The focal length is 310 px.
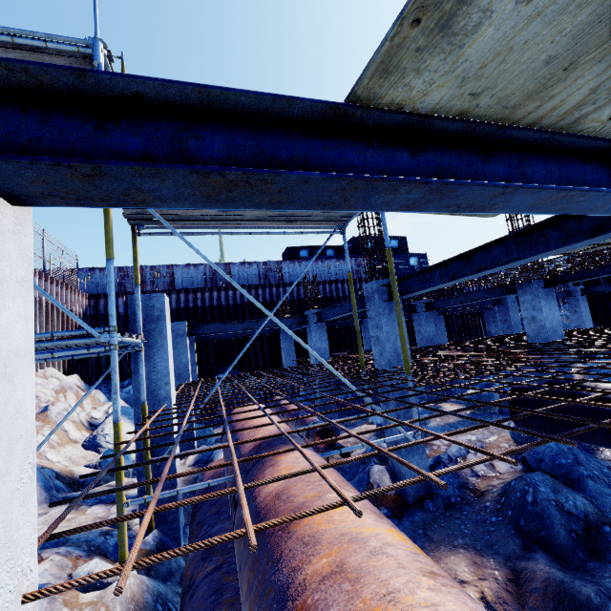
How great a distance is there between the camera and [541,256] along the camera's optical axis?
376cm

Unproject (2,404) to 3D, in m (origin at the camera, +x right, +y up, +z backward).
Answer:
(-1.09, -0.35, -1.10)

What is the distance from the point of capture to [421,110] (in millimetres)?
1531

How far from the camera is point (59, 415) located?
1046 cm

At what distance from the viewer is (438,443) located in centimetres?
852

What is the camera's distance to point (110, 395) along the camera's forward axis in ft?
50.8

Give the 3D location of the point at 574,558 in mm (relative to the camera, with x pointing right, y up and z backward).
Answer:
(3804, -3588, -4324)

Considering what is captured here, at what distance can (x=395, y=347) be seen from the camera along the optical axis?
22.4 feet

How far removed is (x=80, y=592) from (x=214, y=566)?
142cm

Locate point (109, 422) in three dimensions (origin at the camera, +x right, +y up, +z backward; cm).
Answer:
(-715, -426, -1113)

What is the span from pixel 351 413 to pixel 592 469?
984cm

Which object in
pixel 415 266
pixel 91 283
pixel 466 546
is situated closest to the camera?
pixel 466 546

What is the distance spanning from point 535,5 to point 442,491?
24.5ft

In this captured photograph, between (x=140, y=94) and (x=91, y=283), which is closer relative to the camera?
(x=140, y=94)

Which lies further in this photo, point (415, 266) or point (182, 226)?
point (415, 266)

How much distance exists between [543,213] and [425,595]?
94.8 inches

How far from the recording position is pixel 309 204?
5.16 ft

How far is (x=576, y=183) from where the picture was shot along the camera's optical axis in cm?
206

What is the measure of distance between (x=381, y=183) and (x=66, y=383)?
15.1m

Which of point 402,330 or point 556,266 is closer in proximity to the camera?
point 402,330

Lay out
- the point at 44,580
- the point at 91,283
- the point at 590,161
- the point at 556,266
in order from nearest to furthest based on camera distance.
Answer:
the point at 590,161 < the point at 44,580 < the point at 556,266 < the point at 91,283

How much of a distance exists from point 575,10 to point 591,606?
5621mm

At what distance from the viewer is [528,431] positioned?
199cm
